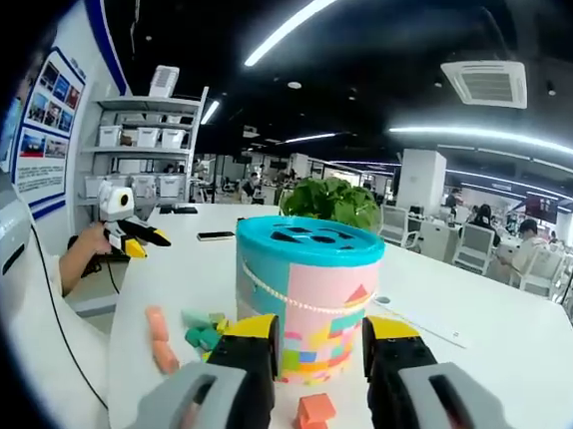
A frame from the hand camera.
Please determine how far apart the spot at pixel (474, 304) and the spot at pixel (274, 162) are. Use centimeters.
627.4 centimeters
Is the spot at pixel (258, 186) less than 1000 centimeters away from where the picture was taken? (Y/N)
Y
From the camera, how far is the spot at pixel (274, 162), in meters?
6.303 meters
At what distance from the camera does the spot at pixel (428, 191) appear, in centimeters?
445.3 centimeters
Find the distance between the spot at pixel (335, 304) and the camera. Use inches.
7.8 inches
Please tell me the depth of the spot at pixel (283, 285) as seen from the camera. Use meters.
0.199 meters
